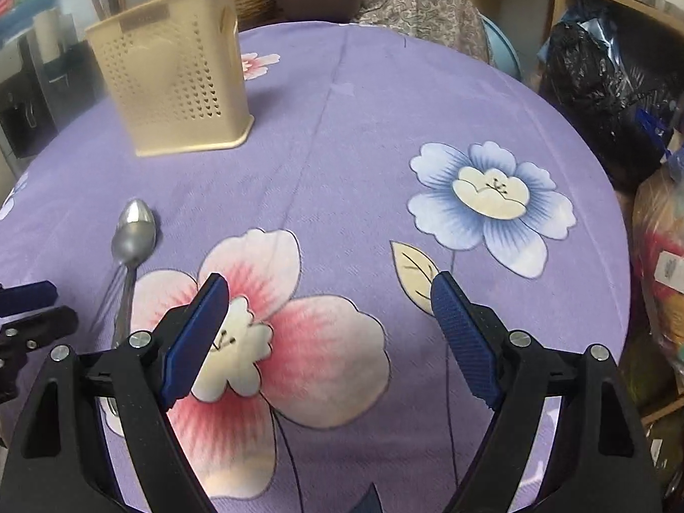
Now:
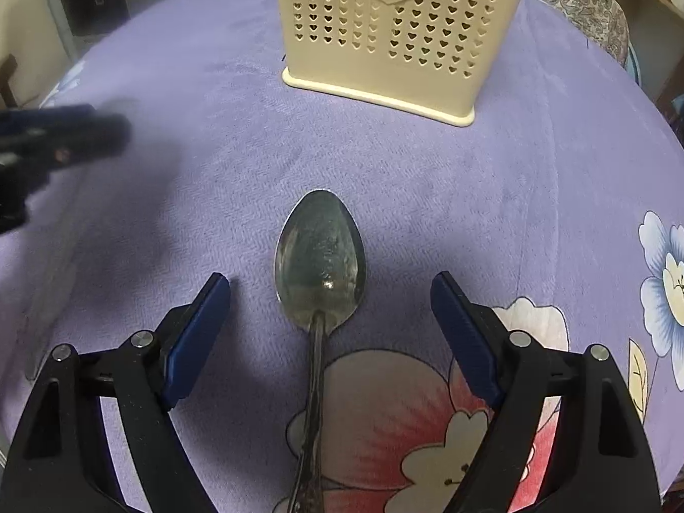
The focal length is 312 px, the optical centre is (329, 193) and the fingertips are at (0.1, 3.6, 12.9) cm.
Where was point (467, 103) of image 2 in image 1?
[236, 131]
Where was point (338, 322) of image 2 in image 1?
[139, 261]
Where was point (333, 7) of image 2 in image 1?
[142, 104]
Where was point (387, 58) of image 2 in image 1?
[177, 123]
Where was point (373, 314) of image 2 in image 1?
[158, 254]
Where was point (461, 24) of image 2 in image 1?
[200, 87]
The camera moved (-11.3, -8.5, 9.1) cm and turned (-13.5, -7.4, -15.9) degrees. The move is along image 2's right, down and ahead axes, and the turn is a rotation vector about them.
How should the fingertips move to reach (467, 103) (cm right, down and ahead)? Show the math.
Match in image 1: (236, 131)
Lens distortion: too large to triangulate
Depth ≈ 17.1 cm
Right of the camera ≈ 8.4 cm
Down from the camera ≈ -5.5 cm
Offset = (right, down, depth) - fingertips = (8.4, -5.5, 17.1) - (0.1, 3.6, 12.9) = (8.3, -9.1, 4.2) cm
Between the fingers? no
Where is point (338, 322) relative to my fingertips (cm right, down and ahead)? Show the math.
Match in image 1: (139, 261)
Lens distortion: significant, but it mostly cancels in the depth
Corrected for the turn = (139, 261) rotated by (13.5, 7.4, 15.9) degrees = (190, 140)
Parallax in y = 140 - 322 = -182 px
Pixels from centre = 140 - 193 = -53 px
Depth = (focal length · move down - pixels from centre · move ahead) / parallax = (312 · (-8.5) - (-53) · 9.1) / (-182) = (-2652 - (-482.3)) / (-182) = -2169.7 / (-182) = 11.9 cm
Right of the camera ≈ 0.4 cm
Down from the camera ≈ 5.2 cm
Offset = (right, down, depth) - fingertips = (0.4, 5.2, 11.9) - (0.1, 3.6, 12.9) = (0.3, 1.6, -1.0) cm
Between the fingers? maybe
